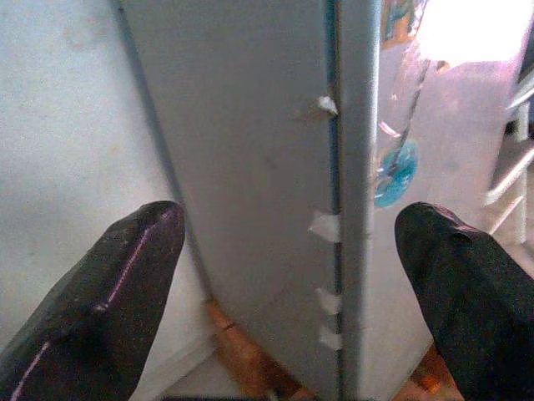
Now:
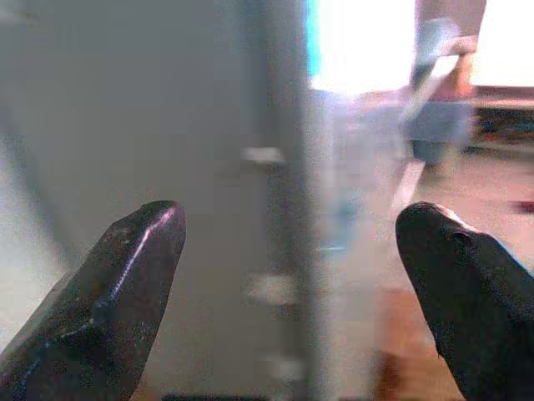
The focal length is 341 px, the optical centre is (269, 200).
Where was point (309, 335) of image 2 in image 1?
[357, 272]
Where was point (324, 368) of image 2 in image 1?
[370, 306]
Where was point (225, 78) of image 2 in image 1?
[298, 41]
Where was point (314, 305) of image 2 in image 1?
[362, 245]
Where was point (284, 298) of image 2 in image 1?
[337, 236]
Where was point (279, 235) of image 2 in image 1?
[335, 179]
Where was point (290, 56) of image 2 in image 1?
[349, 22]
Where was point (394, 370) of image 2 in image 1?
hidden
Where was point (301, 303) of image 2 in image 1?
[351, 242]
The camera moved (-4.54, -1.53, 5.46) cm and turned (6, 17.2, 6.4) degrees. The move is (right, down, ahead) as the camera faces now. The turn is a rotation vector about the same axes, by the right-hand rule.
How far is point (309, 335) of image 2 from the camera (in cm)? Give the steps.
Match in image 1: (357, 272)
Lens distortion: small
Without the rotation = (357, 272) rotated by (-6, -17.2, -6.4) degrees = (263, 303)
Disparity in x = 263 - 309 = -46 px
Pixels from centre = 263 - 269 = -6 px
Depth = (focal length · move right - pixels from centre · move ahead) / disparity = (341 · (-4.54) - (-6) · 5.46) / (-46) = (-1548.14 - (-32.76)) / (-46) = -1515.38 / (-46) = 32.9 cm
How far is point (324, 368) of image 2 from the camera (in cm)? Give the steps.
Match in image 1: (370, 306)
Lens distortion: small
Without the rotation = (370, 306) rotated by (-6, -17.2, -6.4) degrees = (280, 334)
Disparity in x = 280 - 324 = -44 px
Pixels from centre = 280 - 269 = 11 px
Depth = (focal length · move right - pixels from centre · move ahead) / disparity = (341 · (-4.54) - 11 · 5.46) / (-44) = (-1548.14 - 60.06) / (-44) = -1608.2 / (-44) = 36.6 cm
